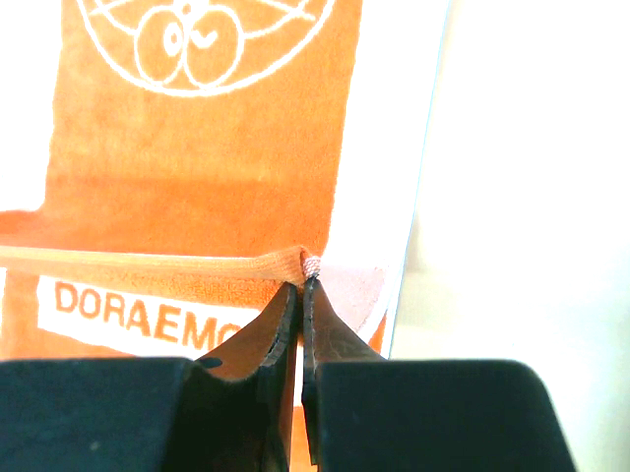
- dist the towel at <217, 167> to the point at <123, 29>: 5.5 inches.
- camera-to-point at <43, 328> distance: 13.1 inches.
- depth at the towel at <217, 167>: 10.9 inches.
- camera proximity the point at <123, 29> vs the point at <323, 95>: The point at <323, 95>.
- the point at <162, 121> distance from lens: 11.3 inches.
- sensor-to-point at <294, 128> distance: 10.1 inches.
